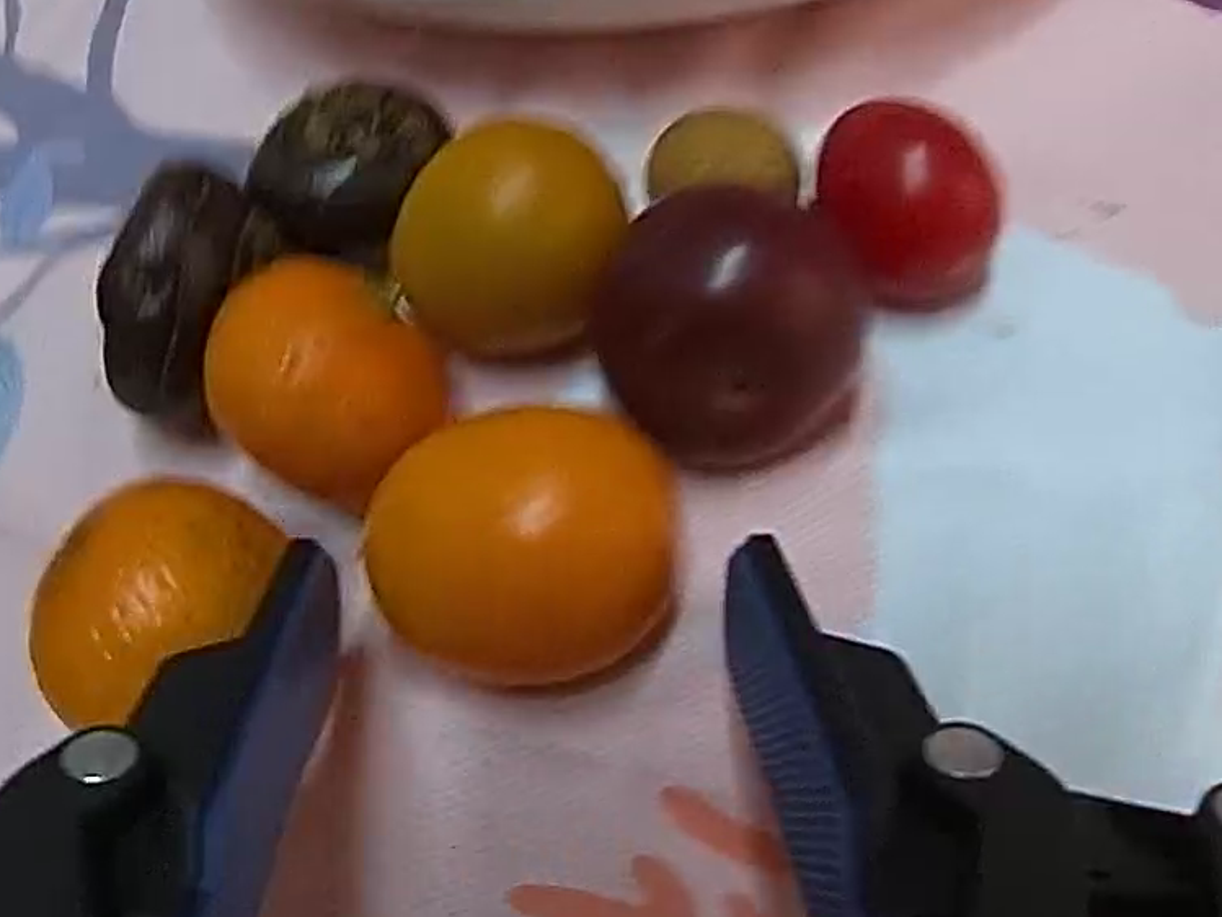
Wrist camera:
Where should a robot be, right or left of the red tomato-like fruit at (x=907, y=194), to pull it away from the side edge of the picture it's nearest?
left
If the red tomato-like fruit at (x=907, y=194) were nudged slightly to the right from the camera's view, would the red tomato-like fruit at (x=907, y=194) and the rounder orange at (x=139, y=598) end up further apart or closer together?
further apart
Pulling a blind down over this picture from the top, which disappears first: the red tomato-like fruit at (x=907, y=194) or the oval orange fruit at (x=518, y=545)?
the red tomato-like fruit
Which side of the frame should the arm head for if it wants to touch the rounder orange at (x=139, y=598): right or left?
left
